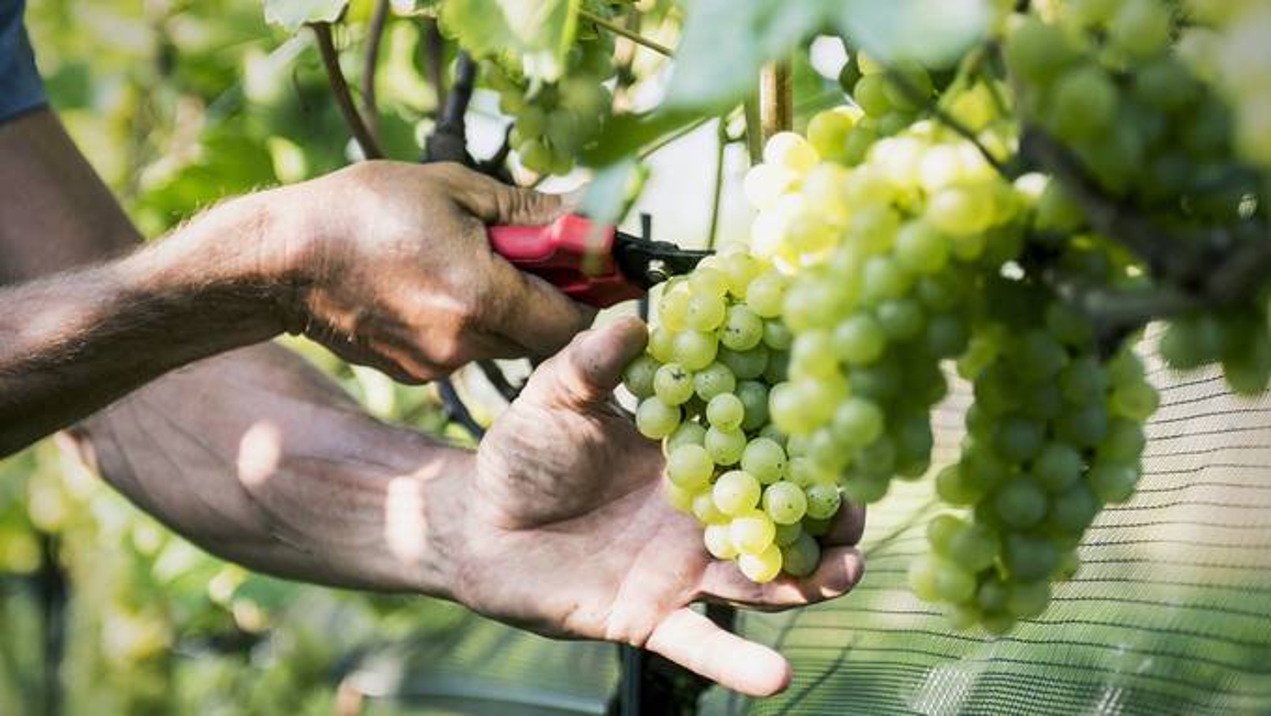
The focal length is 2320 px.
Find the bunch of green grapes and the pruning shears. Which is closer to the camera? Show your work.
Bunch of green grapes: at (1032, 462), depth: about 88.2 cm
Pruning shears: at (593, 258), depth: about 114.7 cm
Compare the depths: 88.2 < 114.7
Closer: bunch of green grapes
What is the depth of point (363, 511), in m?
1.495
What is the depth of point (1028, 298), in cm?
85.2
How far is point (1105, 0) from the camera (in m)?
0.818
